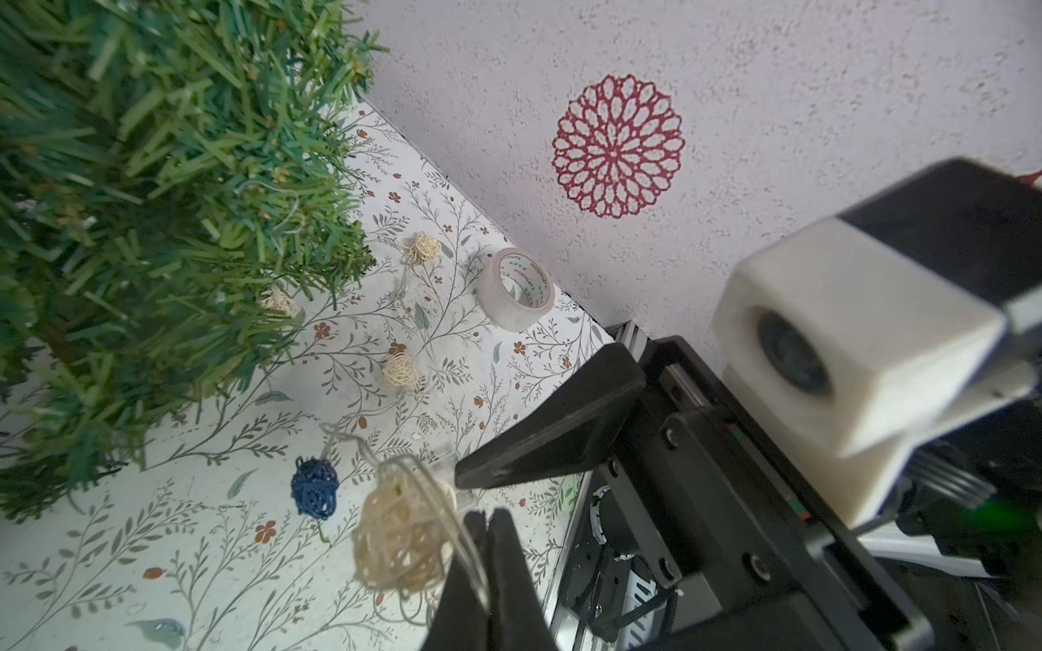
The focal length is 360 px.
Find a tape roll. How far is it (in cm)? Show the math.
Pixel: (515, 310)
Endpoints: (488, 264), (541, 317)
Apparent size = √((541 - 488)² + (317 - 264)²) = 75 px
Actual size ≈ 9.0 cm
Distance = focal length × actual size / apparent size = 360 × 9.0 / 75 = 43.2 cm
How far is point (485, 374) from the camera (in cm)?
42.6
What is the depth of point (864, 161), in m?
0.39
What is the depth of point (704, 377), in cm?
13.0
